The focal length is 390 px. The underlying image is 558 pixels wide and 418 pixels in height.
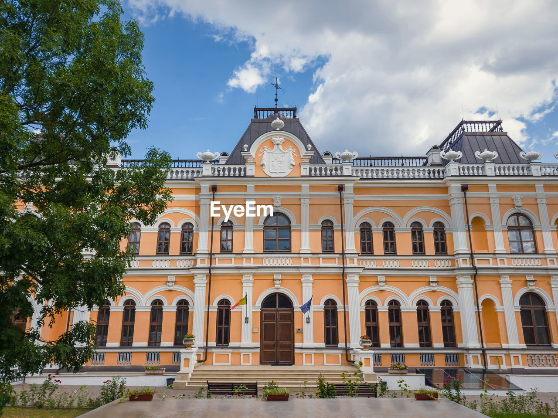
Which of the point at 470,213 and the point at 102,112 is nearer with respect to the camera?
the point at 102,112

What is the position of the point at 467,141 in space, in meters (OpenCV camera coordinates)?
(11.13, -4.02, 23.22)

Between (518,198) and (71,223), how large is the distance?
66.4 ft

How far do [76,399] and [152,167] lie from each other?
8683 mm

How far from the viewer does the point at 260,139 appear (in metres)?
20.4

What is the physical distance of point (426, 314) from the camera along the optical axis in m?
19.2

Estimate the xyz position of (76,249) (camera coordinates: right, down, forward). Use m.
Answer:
(-4.42, 0.88, 8.61)

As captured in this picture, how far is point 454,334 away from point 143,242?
1594 cm

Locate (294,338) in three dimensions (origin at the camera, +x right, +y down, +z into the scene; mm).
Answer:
(702, 6065, 18359)

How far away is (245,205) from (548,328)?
51.3ft

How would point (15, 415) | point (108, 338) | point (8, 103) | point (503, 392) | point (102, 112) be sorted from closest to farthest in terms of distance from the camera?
point (8, 103) < point (102, 112) < point (15, 415) < point (503, 392) < point (108, 338)

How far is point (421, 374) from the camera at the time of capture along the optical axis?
16.4 m

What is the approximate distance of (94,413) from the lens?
8859 millimetres

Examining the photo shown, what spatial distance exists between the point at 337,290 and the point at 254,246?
456cm

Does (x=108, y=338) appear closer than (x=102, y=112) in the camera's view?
No

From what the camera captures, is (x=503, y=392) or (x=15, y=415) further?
(x=503, y=392)

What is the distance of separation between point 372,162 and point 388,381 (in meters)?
10.9

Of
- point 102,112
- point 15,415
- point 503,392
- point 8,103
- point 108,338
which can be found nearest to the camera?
point 8,103

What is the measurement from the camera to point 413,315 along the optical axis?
747 inches

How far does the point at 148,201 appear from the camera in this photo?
1003 cm

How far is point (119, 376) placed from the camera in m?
15.9

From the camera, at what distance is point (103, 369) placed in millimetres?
18031

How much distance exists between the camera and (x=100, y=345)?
18578mm
